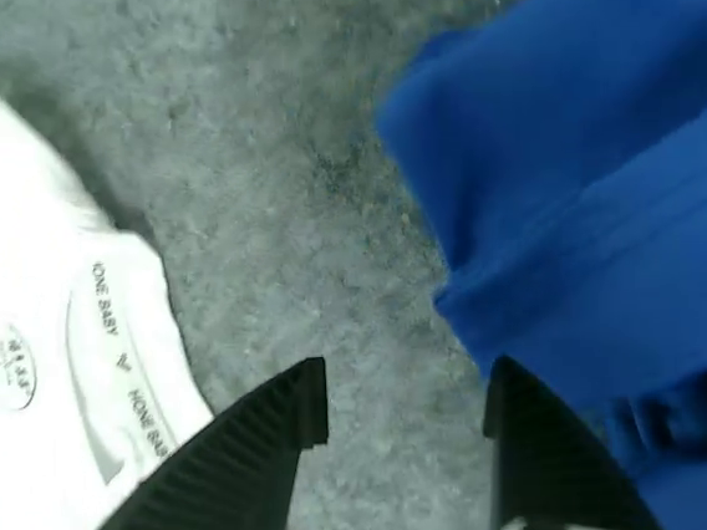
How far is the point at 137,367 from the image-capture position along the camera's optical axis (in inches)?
7.39

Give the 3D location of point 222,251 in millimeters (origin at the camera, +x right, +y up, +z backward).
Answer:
(-43, 4, -184)

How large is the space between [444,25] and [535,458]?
126mm

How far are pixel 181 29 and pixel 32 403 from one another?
0.438 ft

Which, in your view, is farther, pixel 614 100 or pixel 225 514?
pixel 614 100

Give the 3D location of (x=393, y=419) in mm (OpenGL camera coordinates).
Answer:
(14, -52, -188)

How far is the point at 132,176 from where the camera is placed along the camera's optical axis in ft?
0.601

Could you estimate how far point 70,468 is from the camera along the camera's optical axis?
194mm

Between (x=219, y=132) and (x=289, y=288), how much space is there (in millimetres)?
54

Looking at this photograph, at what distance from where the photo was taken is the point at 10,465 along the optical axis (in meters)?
0.200

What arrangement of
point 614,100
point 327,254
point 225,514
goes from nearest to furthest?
1. point 225,514
2. point 614,100
3. point 327,254

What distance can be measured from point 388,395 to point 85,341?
10.2 centimetres

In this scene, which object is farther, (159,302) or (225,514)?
(159,302)

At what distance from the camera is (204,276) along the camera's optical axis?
186 mm

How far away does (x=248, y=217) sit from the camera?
181 millimetres

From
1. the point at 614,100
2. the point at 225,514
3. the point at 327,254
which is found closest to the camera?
the point at 225,514

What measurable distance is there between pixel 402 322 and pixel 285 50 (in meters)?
0.092

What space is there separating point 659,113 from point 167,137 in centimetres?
14.6

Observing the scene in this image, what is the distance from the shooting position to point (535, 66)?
0.519 ft

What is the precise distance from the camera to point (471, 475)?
7.44 inches

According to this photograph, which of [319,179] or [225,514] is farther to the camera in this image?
[319,179]

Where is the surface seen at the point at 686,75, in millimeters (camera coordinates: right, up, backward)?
(90, 51, -153)

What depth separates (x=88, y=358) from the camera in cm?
18.8
